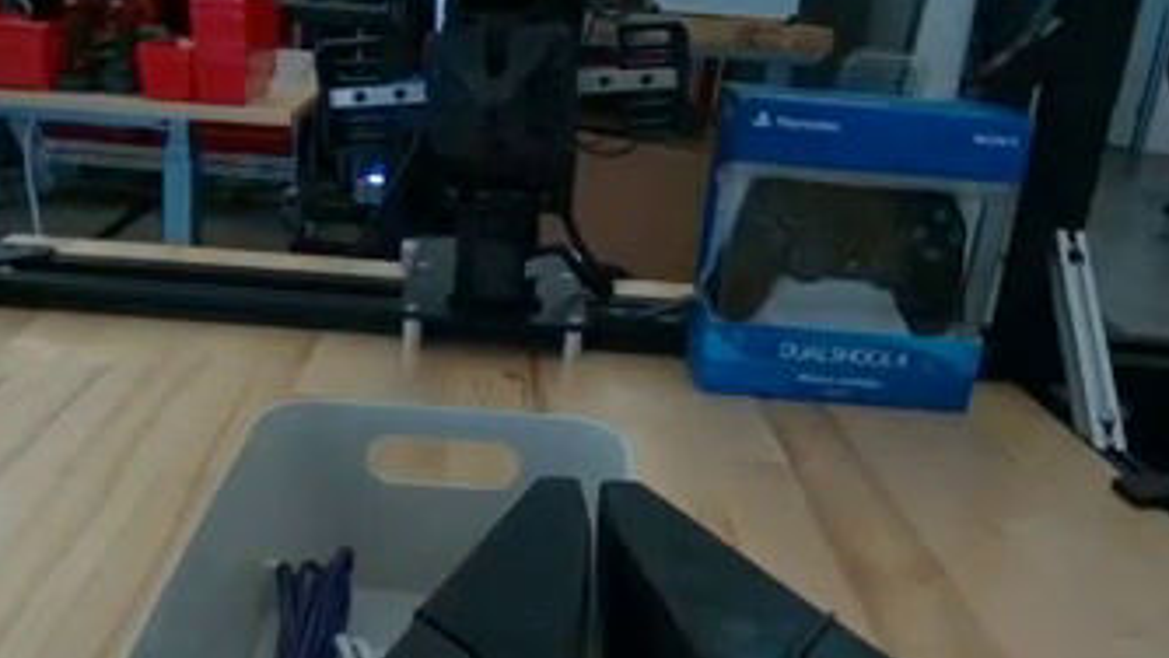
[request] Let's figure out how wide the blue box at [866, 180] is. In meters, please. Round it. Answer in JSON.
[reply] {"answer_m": 0.19}
